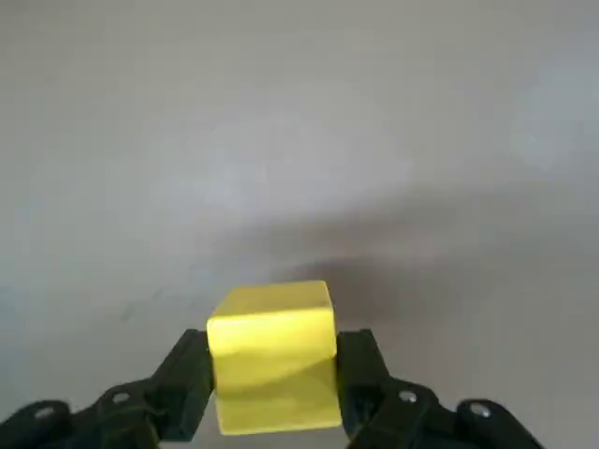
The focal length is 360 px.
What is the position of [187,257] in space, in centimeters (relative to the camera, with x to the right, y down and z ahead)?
(-9.8, 2.5, 30.8)

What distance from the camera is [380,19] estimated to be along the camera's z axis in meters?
0.285

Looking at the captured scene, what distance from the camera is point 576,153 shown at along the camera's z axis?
11.52 inches

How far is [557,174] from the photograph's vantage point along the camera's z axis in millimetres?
294

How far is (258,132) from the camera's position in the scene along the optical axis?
29.6 centimetres

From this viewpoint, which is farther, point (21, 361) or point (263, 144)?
point (21, 361)

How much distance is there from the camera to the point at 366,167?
29.7 cm

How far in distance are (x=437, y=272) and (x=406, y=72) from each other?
0.545 ft

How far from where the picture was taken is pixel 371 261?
0.305 m

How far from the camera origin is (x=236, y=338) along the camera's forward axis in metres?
0.125

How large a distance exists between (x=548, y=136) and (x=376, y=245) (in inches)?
6.50

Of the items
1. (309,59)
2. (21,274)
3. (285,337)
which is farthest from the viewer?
(21,274)

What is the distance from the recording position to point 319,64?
290mm

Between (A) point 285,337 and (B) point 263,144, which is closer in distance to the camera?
(A) point 285,337

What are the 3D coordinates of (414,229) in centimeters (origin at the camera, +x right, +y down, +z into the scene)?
(9.3, 0.1, 30.1)

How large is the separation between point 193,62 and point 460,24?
0.216 meters

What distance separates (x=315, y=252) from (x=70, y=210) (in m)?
0.212

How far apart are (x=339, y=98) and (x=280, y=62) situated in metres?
0.056

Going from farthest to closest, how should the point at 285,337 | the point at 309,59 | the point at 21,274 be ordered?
1. the point at 21,274
2. the point at 309,59
3. the point at 285,337

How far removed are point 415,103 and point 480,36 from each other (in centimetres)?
7.2

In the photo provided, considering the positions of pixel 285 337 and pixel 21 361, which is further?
pixel 21 361

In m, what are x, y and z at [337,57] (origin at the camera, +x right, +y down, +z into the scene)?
(0.028, -0.137, 0.289)

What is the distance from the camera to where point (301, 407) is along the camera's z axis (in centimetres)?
12.5
